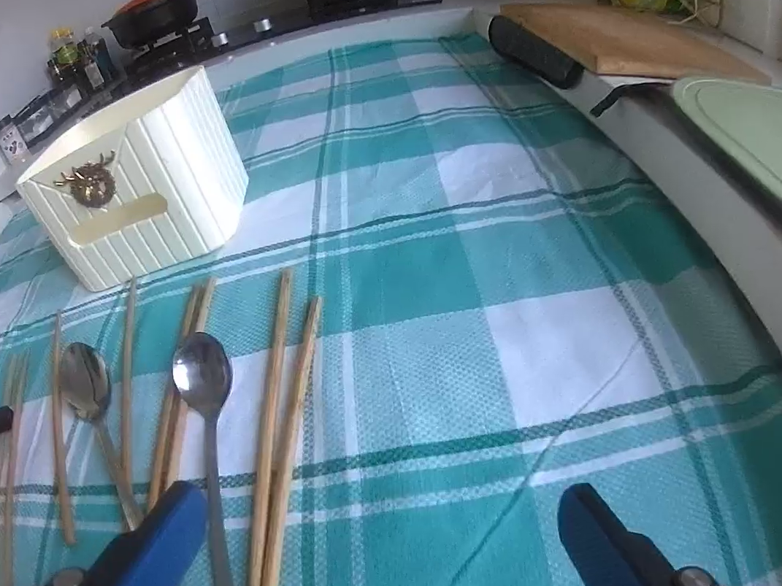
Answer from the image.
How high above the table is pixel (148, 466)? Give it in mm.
0
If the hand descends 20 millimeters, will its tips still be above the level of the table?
Yes
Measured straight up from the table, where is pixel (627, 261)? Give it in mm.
0
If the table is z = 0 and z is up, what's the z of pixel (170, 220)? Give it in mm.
38
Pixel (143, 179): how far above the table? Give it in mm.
78
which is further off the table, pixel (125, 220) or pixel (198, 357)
pixel (125, 220)
